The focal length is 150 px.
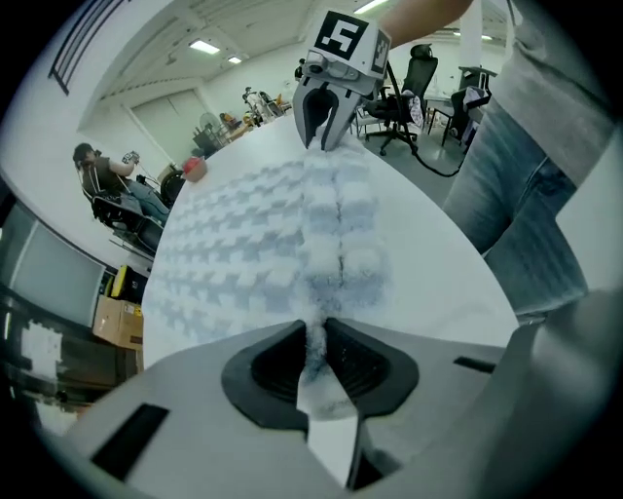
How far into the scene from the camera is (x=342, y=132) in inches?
6.73

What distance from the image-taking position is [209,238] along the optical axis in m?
0.217

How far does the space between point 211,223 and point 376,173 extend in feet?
0.957

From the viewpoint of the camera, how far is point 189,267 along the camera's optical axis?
20.1cm

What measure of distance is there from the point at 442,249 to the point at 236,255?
243mm

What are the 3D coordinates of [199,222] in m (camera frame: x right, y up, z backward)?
(-0.235, 0.051, -0.257)

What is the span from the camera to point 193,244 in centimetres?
22.8

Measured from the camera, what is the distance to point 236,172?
12.91 inches

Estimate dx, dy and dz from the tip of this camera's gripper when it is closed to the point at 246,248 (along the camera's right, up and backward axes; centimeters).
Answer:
(-9.4, 5.2, -7.0)

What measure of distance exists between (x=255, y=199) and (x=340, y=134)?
0.162m

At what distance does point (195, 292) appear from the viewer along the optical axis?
0.564 feet

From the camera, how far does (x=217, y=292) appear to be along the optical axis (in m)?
0.161

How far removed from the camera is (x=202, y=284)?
0.571 feet

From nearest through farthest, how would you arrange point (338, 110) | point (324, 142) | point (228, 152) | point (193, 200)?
point (338, 110), point (324, 142), point (193, 200), point (228, 152)

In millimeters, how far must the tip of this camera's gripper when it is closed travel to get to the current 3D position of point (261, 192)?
211

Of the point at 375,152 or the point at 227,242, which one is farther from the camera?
the point at 375,152

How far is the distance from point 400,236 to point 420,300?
0.069m

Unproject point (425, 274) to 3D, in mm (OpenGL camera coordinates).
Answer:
(108, -26, -121)

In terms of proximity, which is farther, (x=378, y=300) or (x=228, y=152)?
(x=228, y=152)

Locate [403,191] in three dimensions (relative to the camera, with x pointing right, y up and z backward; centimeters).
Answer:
(12.2, 7.6, -17.6)

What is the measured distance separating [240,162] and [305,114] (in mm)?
278

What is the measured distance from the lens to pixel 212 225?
9.12 inches

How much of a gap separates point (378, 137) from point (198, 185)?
2.055m

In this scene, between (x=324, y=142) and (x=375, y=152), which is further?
(x=375, y=152)

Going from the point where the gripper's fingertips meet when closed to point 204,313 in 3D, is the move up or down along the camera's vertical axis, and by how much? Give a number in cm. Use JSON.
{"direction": "down", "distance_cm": 3.0}

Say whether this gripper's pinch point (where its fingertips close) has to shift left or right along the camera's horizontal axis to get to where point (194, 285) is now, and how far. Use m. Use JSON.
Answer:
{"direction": "left", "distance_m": 0.183}

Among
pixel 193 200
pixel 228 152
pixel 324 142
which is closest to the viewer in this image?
pixel 324 142
